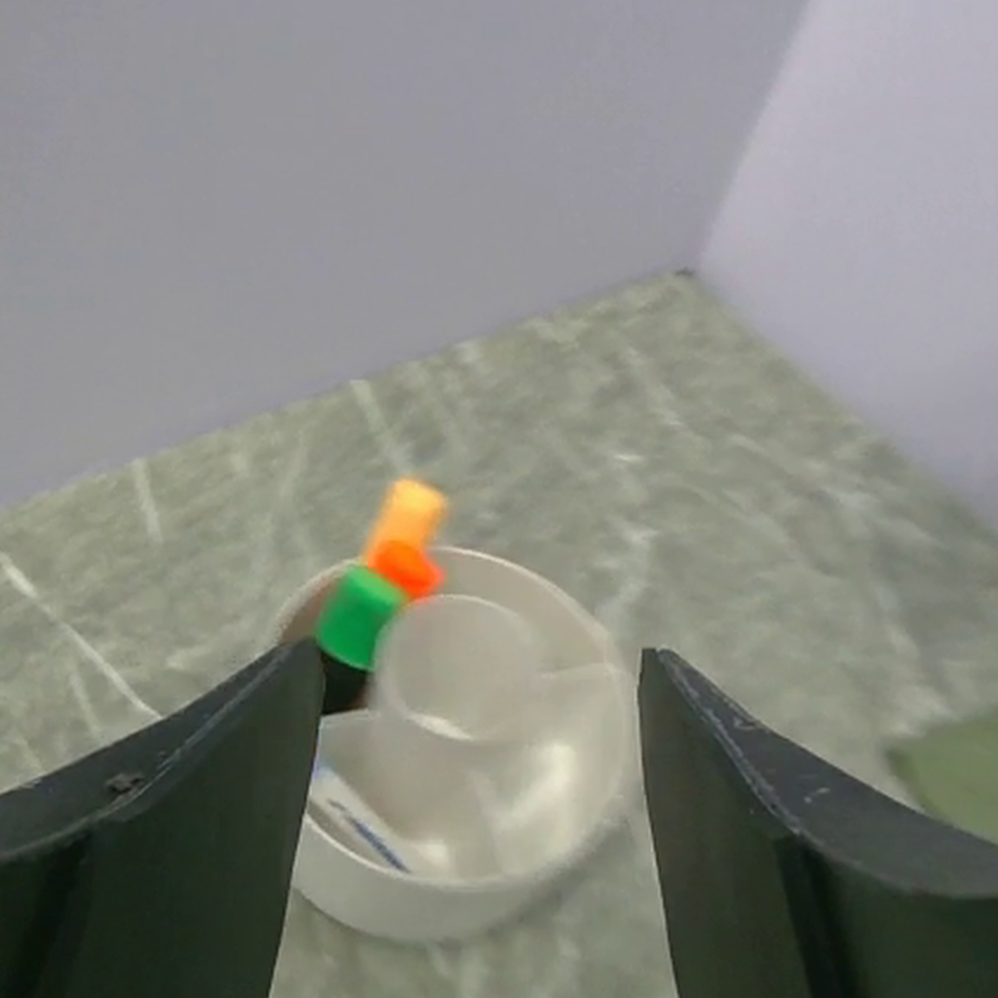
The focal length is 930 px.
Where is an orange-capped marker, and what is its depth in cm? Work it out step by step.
Location: (402, 562)
Edge pixels: (378, 545), (435, 590)
Size in pixels = √((435 - 378)² + (590 - 545)²) = 73 px
True size ≈ 2.9 cm
Distance = focal length × true size / size in pixels = 930 × 2.9 / 73 = 36.9 cm
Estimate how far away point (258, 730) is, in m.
0.115
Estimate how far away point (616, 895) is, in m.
0.426
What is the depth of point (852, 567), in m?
0.607
